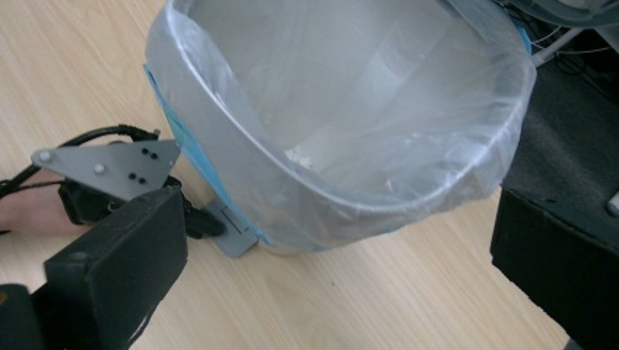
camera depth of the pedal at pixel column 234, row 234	0.346 m
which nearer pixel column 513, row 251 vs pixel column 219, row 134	Pixel column 513, row 251
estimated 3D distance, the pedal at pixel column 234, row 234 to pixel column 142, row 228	0.287 m
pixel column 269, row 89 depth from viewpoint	0.325 m
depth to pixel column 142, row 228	0.067 m
